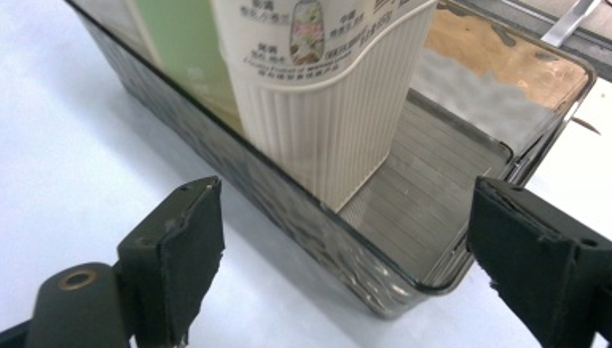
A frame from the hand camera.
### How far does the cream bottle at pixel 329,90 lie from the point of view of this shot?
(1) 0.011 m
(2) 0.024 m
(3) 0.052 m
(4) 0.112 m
4

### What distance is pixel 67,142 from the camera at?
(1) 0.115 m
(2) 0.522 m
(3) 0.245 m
3

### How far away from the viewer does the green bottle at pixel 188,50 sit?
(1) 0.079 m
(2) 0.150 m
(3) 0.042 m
2

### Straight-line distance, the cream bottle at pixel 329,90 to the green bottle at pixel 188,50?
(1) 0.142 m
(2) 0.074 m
2

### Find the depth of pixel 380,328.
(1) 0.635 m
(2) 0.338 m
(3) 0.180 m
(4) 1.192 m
3

